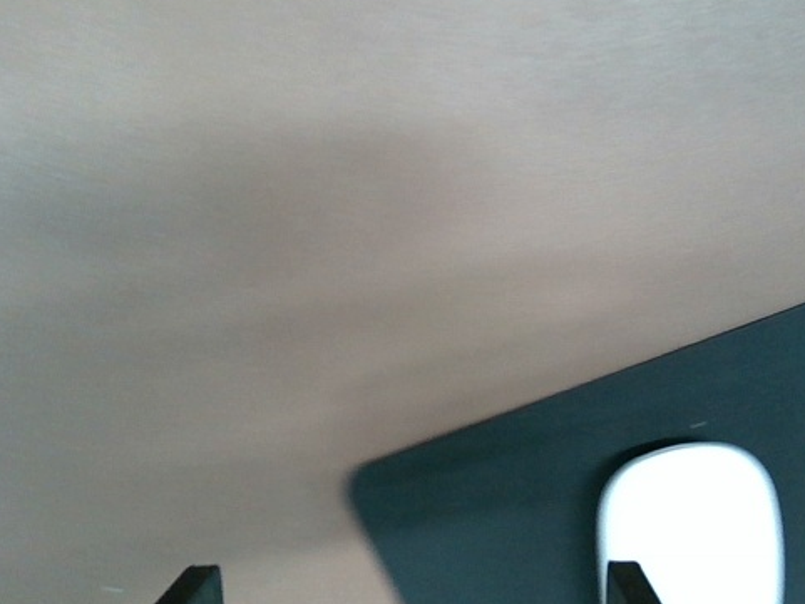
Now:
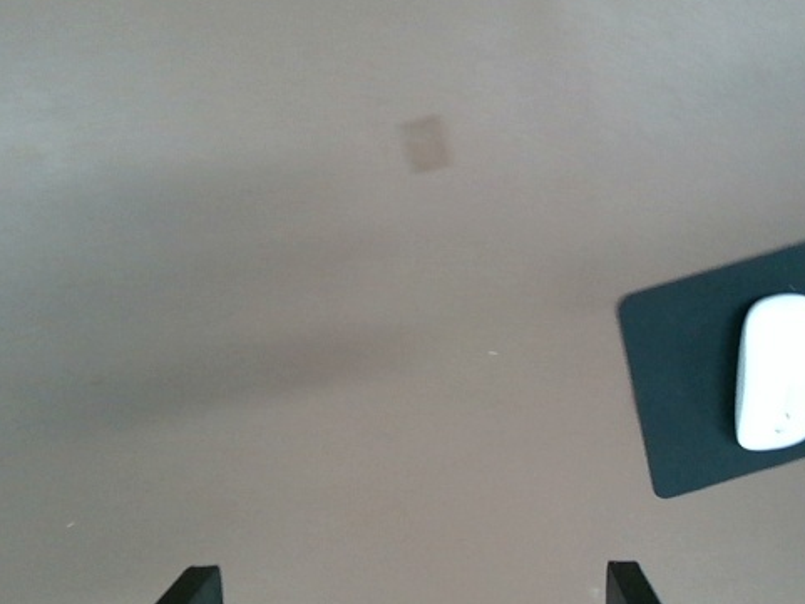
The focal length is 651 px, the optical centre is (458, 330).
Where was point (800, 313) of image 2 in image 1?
[711, 476]
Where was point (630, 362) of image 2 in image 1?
[394, 580]
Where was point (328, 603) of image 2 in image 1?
out of view
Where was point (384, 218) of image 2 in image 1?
out of view
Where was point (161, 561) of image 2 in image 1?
out of view
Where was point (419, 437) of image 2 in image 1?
out of view
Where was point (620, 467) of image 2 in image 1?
out of view
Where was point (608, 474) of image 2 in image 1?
out of view
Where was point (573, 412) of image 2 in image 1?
out of view
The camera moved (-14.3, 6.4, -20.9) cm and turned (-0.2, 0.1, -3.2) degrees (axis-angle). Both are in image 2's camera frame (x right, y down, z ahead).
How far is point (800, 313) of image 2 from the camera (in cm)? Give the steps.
Match in image 1: (711, 476)
Lens distortion: small
Without the rotation = (711, 476) rotated by (0.2, -0.1, 3.2) degrees = (701, 487)
Parallax in y = 487 - 313 = 174 px
Pixels from centre = 487 - 330 = 157 px
Depth = (focal length × move down - pixels from centre × move ahead) / parallax = (651 × 6.4 - 157 × (-20.9)) / 174 = (4166.4 - (-3281.3)) / 174 = 7447.7 / 174 = 42.8 cm
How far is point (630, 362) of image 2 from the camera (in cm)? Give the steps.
Match in image 1: (394, 580)
Lens distortion: small
Without the rotation = (394, 580) rotated by (0.2, -0.1, 3.2) degrees = (379, 573)
Parallax in x = 379 - 630 = -251 px
Pixels from centre = 379 - 458 = -79 px
Depth = (focal length × move right - pixels from centre × move ahead) / parallax = (651 × (-14.3) - (-79) × (-20.9)) / (-251) = (-9309.3 - 1651.1) / (-251) = -10960.4 / (-251) = 43.7 cm
